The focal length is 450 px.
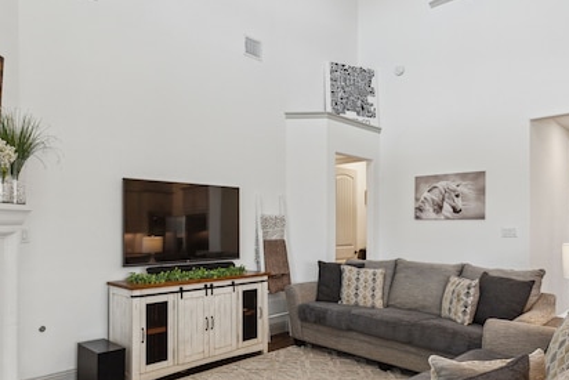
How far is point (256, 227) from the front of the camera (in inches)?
199

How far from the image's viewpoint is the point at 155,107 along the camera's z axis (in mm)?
4226

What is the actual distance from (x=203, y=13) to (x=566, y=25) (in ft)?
12.5

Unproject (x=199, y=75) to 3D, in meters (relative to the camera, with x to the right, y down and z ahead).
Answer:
(-0.88, -1.17, 4.67)

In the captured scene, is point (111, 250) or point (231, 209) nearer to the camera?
point (111, 250)

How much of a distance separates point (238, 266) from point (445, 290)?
2.06m

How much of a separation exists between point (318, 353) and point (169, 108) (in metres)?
2.78

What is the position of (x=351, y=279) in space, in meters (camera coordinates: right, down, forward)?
(0.66, 0.90, 4.50)

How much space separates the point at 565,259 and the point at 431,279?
1107 millimetres

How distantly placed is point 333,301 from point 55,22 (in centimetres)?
350

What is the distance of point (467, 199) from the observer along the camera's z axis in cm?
563

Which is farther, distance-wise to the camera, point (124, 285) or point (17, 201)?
point (124, 285)

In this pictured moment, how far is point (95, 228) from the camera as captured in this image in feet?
12.0

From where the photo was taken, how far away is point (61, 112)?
139 inches

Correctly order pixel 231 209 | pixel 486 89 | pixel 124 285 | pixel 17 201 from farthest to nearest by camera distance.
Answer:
1. pixel 486 89
2. pixel 231 209
3. pixel 124 285
4. pixel 17 201

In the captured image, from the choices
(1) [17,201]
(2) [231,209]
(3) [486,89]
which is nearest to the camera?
(1) [17,201]

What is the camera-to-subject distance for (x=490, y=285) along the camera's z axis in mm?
3782

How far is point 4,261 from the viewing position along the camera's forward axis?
2.87 meters

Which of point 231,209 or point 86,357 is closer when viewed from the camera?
point 86,357

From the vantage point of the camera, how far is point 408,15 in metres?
6.39

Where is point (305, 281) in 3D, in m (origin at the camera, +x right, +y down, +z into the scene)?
(0.25, 1.11, 5.42)

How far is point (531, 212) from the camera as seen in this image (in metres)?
5.17

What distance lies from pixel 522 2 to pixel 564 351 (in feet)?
15.7
